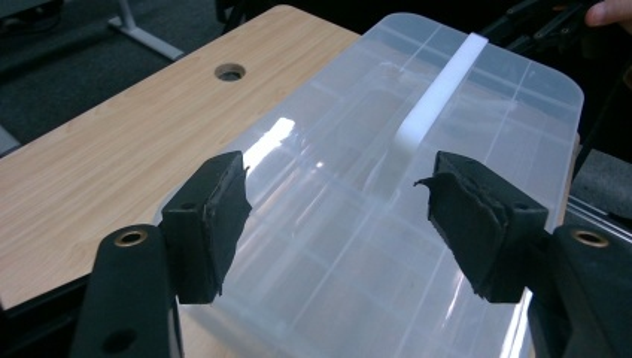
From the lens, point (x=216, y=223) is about 3 inches away.
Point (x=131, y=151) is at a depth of 16 inches.
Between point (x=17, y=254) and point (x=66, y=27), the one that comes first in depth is point (x=17, y=254).
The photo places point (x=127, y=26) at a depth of 62 inches.
